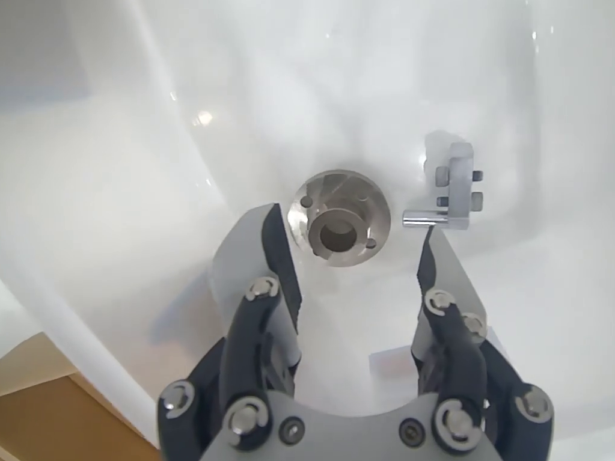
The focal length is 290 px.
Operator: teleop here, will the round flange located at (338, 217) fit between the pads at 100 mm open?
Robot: yes
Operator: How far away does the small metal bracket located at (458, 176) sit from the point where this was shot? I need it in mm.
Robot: 144 mm
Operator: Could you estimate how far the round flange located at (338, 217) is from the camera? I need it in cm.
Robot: 14.9 cm
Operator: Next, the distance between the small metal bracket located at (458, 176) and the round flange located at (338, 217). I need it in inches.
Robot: 2.5 in
